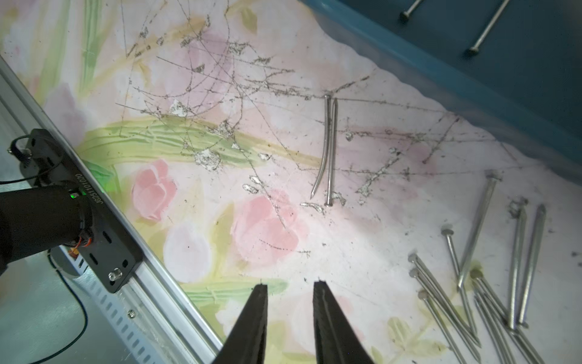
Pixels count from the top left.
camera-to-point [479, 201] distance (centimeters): 13.1
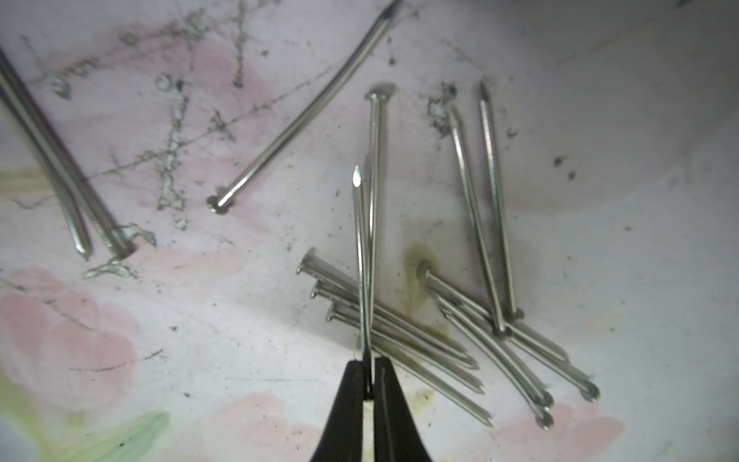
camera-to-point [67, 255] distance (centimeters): 9.4
